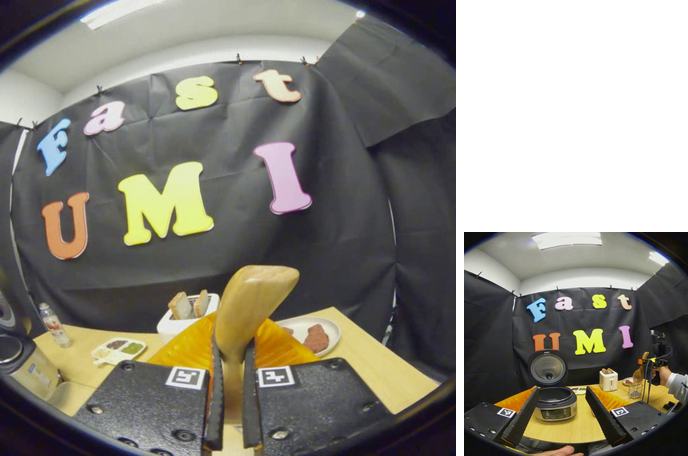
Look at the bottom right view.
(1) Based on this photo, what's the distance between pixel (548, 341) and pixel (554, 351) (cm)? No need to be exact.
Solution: around 61 cm
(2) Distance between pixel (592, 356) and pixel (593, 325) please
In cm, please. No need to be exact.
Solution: around 40 cm
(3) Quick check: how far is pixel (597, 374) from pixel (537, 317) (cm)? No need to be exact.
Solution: around 104 cm
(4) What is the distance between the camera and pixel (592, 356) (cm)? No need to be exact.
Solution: around 108 cm
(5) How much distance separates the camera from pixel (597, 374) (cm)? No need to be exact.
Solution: around 105 cm
